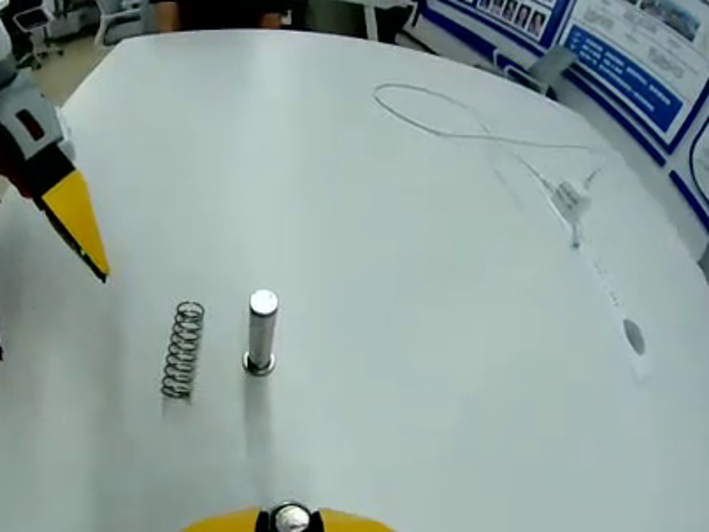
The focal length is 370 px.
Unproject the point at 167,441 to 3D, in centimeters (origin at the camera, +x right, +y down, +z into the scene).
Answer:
(-8.8, 8.2, 14.6)

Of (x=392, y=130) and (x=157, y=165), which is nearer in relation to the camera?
(x=157, y=165)

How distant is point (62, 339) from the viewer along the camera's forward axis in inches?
6.31

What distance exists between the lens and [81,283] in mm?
187

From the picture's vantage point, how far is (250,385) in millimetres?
177

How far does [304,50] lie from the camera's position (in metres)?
0.546

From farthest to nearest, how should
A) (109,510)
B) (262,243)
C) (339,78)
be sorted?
(339,78), (262,243), (109,510)

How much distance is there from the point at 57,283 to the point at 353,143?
28.6 cm

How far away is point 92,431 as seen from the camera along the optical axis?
0.445 feet

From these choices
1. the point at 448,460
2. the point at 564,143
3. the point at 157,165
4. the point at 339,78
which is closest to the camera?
the point at 448,460

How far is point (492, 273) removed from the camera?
0.284m

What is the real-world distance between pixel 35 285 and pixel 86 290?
0.043 meters

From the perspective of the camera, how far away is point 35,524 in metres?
0.094

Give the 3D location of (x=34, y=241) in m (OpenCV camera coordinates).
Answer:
(-0.229, -0.032, 0.197)

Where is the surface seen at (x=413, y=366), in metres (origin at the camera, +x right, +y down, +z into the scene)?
(0.035, 0.057, 0.210)

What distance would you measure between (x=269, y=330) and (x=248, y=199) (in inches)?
5.70

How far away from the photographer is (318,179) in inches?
11.86

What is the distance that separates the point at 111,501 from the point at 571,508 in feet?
0.890

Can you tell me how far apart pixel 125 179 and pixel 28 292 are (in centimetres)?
12.2

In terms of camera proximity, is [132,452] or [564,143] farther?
[564,143]

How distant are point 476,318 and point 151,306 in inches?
8.29

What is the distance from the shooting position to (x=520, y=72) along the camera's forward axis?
196.0 centimetres
